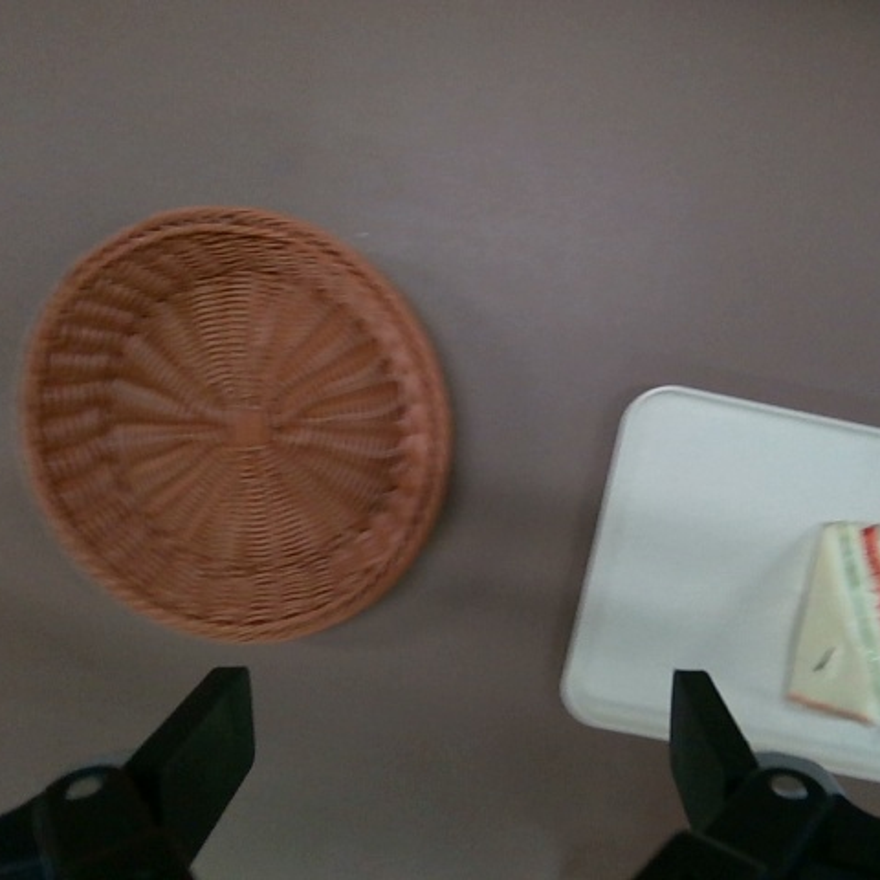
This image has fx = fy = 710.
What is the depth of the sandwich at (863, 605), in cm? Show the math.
Real size ≈ 13.6 cm
Edges: (853, 719), (871, 526)
Apparent size = √((871 - 853)² + (719 - 526)²) = 194 px
Distance from the camera = focal length × real size / apparent size = 710 × 13.6 / 194 = 49.8 cm
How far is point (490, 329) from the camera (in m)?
0.512
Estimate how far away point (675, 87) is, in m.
0.487
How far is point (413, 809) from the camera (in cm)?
56.6
